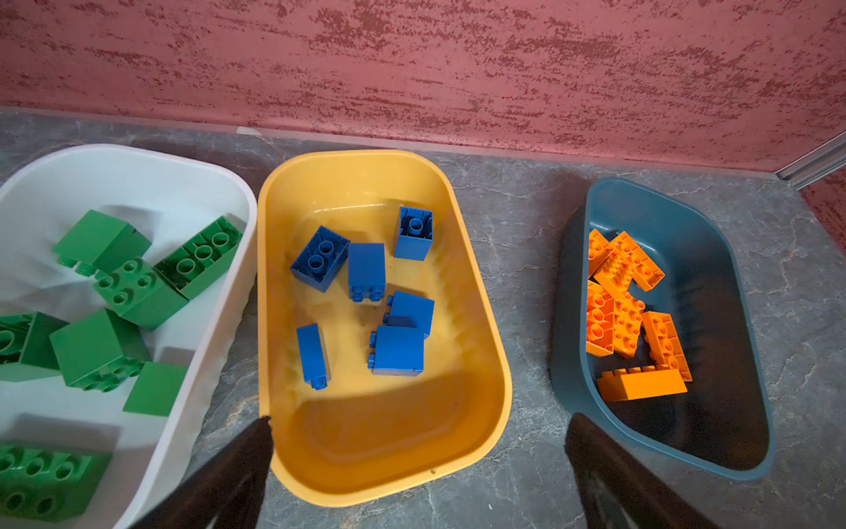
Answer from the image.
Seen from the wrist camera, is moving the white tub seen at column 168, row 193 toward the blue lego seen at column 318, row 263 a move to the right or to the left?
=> right
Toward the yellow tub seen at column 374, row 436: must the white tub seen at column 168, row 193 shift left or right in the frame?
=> right
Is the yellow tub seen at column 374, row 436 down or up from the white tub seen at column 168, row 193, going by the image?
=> down
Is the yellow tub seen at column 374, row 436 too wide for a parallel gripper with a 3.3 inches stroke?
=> yep
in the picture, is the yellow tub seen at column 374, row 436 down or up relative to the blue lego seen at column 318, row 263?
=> down
